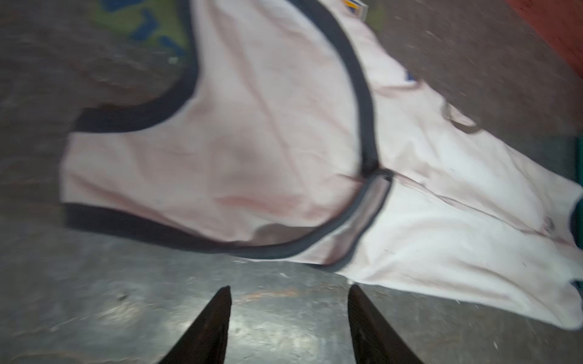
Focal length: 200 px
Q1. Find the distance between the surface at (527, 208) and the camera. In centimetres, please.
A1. 32.3 centimetres

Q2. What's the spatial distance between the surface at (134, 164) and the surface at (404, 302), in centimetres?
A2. 30.3 centimetres

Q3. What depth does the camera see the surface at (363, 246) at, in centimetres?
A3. 22.0 centimetres

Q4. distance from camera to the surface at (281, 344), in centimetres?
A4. 18.7 centimetres

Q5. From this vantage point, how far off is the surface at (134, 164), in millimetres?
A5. 162 millimetres

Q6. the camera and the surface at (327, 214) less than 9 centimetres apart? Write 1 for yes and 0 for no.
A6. 0

